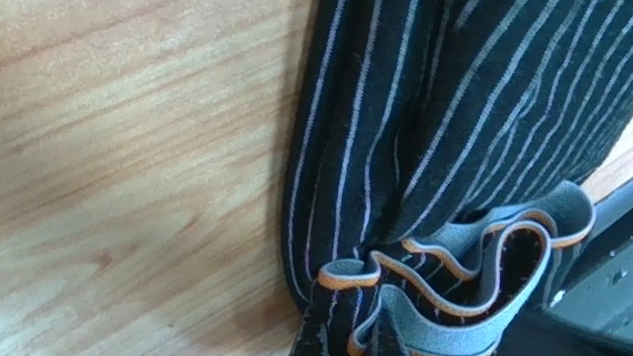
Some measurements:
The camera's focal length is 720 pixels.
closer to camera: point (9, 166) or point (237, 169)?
Point (9, 166)
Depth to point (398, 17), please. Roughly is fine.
About 114 mm
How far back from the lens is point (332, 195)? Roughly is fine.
About 128 mm
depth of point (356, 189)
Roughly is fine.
About 129 mm
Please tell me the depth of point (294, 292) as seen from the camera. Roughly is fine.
About 144 mm
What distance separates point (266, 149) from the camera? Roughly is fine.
About 120 mm
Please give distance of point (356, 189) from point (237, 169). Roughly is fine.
About 23 mm
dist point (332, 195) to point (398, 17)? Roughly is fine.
About 33 mm
